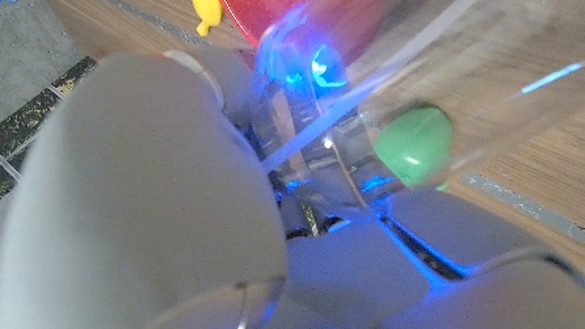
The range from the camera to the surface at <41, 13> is 0.722 m.
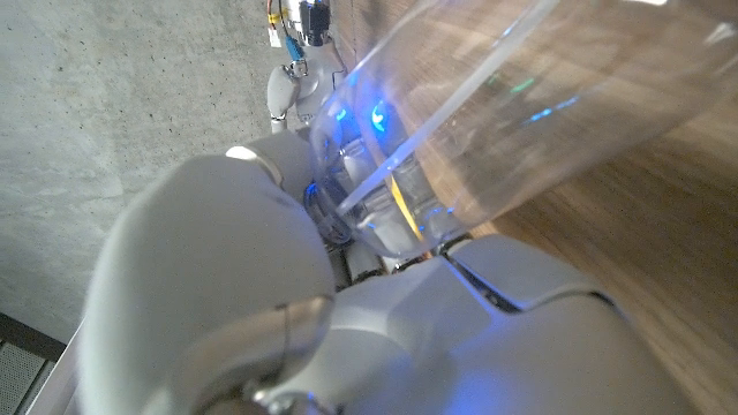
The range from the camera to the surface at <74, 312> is 1.162 m.
